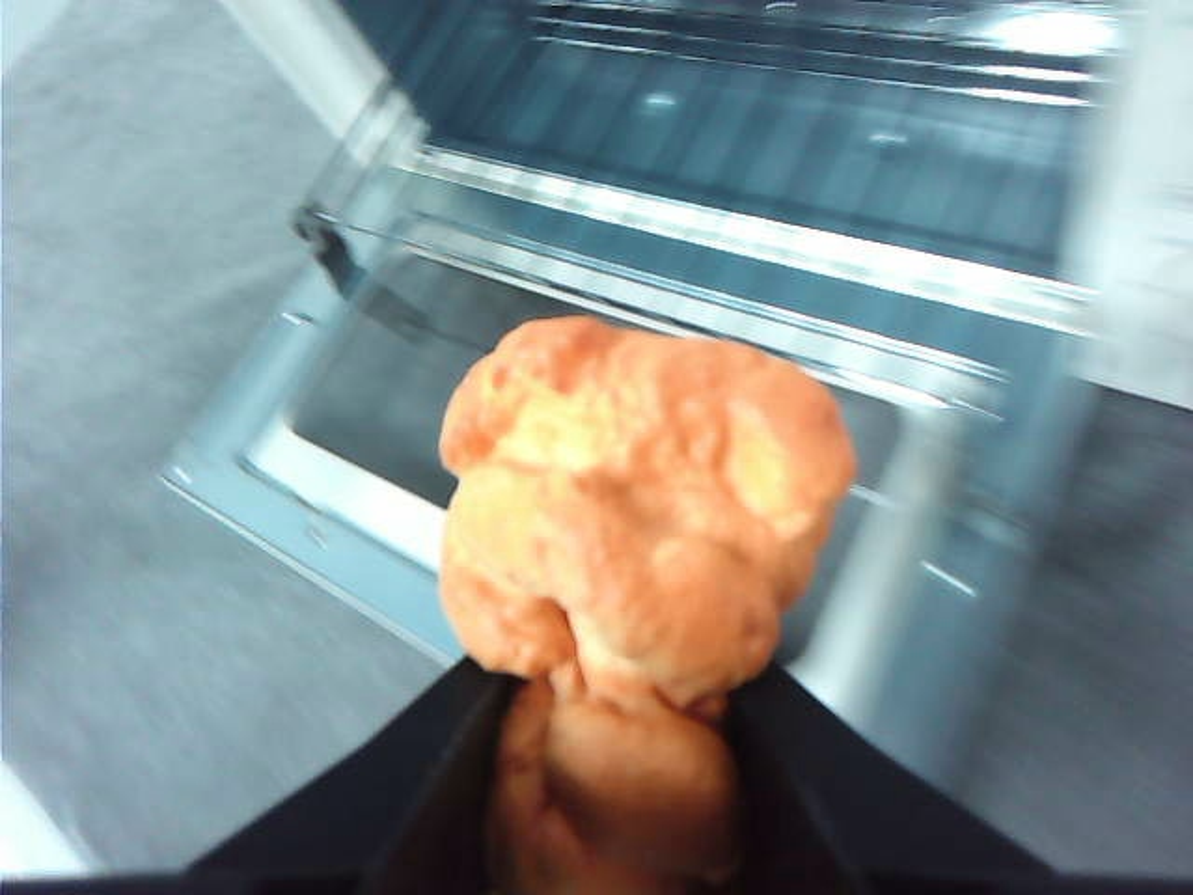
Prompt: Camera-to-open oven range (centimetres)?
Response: 31.6 centimetres.

